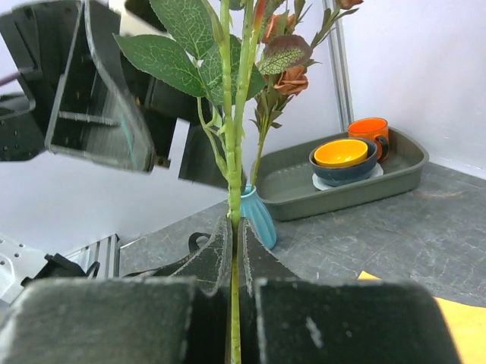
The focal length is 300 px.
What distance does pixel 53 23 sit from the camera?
0.242 m

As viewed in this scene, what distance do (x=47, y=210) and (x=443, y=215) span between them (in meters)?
0.827

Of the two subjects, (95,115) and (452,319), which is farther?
(452,319)

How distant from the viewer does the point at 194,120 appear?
0.260 metres

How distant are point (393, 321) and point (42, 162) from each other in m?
0.782

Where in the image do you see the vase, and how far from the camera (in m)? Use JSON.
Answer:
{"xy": [260, 220], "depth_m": 0.516}

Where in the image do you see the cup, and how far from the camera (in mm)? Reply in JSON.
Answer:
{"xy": [369, 129], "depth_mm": 686}

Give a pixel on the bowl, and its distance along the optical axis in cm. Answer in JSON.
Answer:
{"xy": [343, 160], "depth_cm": 62.2}

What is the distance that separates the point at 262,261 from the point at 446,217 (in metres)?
0.527

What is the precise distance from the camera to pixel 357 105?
83.0 centimetres

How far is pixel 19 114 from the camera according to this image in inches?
10.37

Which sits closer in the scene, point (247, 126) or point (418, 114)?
point (418, 114)

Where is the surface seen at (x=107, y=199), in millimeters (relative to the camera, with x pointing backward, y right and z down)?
(-737, -335, 41)

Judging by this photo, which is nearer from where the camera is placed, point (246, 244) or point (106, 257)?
point (246, 244)

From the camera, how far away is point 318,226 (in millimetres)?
568

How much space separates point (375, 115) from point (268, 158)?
0.306 meters

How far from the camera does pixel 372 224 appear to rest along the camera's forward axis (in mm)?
528

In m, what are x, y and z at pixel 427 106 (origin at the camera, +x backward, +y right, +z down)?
(-0.624, 0.395, -0.162)

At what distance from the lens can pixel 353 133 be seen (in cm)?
70.0

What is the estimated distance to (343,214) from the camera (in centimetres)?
57.6
